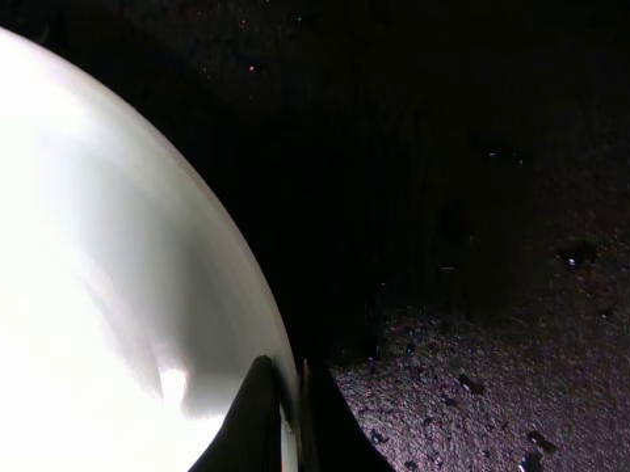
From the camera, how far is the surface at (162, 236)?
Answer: 10.4cm
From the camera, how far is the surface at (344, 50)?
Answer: 9.4cm
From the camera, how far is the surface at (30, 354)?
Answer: 11.0cm
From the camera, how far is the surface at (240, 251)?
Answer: 10.2cm
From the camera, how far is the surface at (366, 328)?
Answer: 10.3cm
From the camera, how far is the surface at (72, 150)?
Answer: 10.0cm
